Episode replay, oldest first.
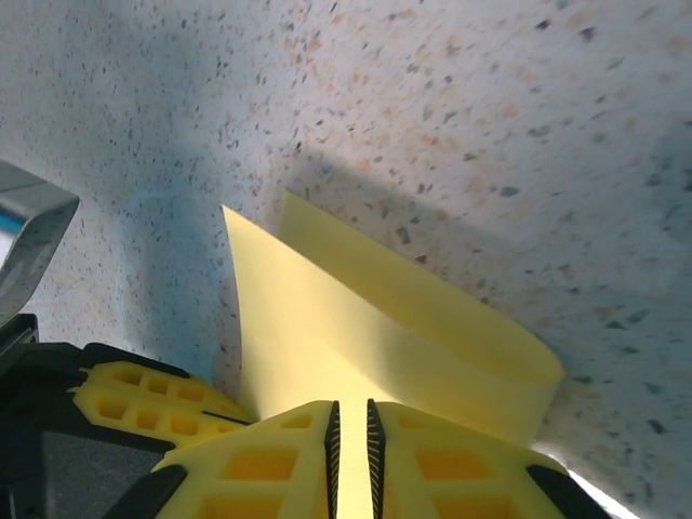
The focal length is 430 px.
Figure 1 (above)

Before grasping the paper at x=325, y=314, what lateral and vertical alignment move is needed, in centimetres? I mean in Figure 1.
0.8 cm to the left; 0.2 cm up
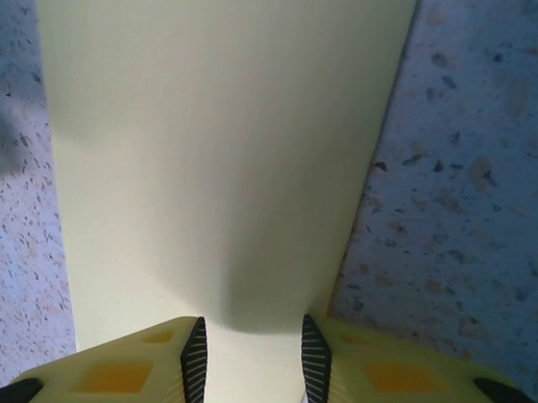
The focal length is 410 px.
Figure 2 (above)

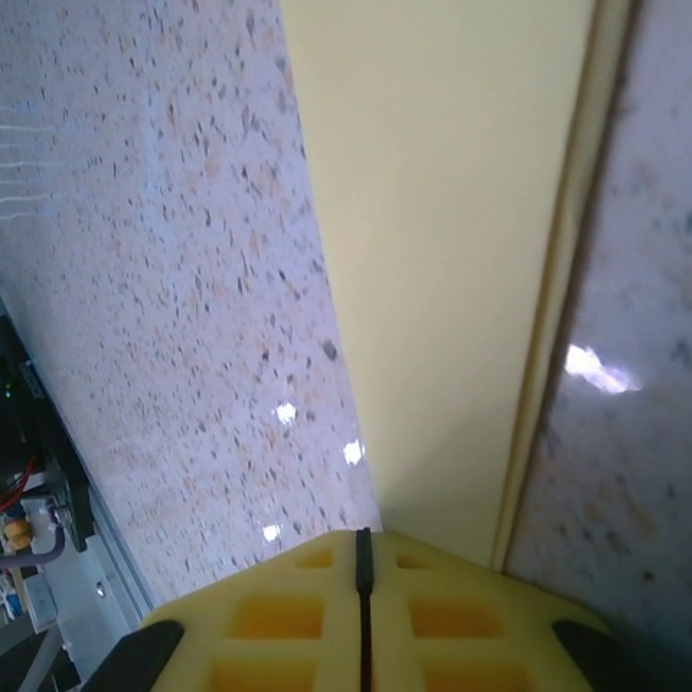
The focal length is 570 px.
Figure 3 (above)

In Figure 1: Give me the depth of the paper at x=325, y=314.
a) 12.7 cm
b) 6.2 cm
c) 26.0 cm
a
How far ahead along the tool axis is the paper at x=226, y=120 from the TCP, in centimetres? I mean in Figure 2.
2.0 cm
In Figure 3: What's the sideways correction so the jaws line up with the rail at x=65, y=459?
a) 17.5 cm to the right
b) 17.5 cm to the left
b
